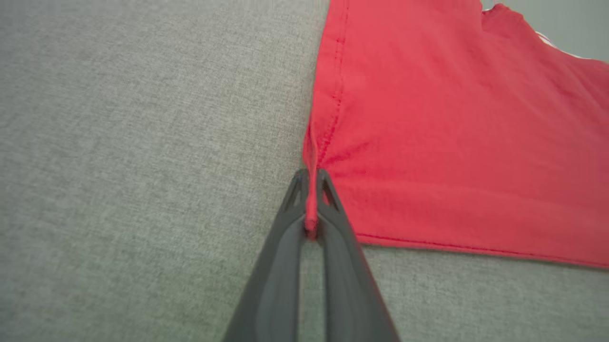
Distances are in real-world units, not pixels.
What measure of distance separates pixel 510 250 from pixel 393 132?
8.7cm

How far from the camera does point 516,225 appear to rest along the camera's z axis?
0.124 m

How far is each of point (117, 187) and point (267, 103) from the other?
0.081 meters

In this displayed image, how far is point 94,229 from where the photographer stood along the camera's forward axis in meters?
0.085

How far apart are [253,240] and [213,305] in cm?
2.7

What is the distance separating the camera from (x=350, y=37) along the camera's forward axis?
179 mm

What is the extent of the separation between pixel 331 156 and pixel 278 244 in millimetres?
64

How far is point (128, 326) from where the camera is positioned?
75 millimetres

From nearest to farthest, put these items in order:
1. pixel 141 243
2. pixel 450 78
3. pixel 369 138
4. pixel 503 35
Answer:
pixel 141 243
pixel 369 138
pixel 450 78
pixel 503 35

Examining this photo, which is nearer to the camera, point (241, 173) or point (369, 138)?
point (241, 173)

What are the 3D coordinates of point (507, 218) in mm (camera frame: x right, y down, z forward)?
(111, 32, 125)

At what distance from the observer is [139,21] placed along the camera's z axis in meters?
0.145

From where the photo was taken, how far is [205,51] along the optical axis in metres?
0.142

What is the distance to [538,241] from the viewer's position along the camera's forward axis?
12.2 centimetres

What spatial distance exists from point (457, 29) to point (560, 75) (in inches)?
4.23

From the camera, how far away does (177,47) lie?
0.454 feet

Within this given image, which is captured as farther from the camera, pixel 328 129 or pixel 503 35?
pixel 503 35

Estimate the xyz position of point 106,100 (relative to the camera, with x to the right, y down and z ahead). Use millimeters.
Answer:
(-100, -30, 111)

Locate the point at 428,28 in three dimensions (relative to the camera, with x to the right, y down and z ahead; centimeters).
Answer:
(11.0, -12.1, 20.7)

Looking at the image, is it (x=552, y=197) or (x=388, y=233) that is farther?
(x=552, y=197)

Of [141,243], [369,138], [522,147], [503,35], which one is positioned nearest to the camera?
[141,243]

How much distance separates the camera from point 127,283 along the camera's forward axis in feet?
0.263

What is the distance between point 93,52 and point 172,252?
0.125m
